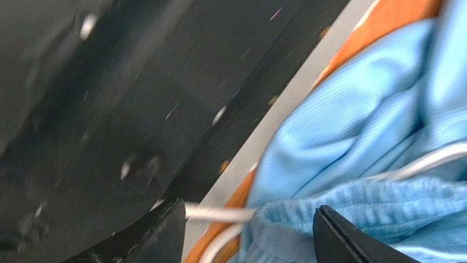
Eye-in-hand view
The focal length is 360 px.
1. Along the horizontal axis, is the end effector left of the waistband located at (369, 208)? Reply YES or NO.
YES.
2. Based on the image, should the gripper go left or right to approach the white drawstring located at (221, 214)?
Left.
